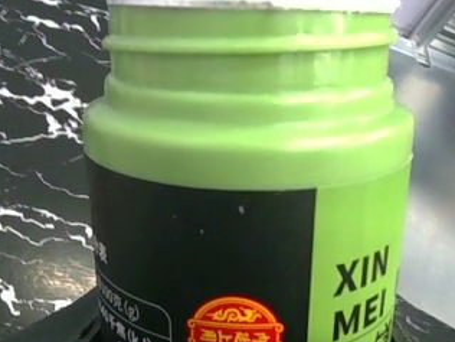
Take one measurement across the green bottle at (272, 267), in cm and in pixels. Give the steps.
Actual span ≈ 4.4 cm
Opposite edges: (97, 267), (398, 267)
Span in the image = 398 - 97 = 301 px
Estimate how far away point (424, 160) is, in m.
0.655
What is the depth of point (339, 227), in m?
0.070
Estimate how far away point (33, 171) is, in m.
0.451
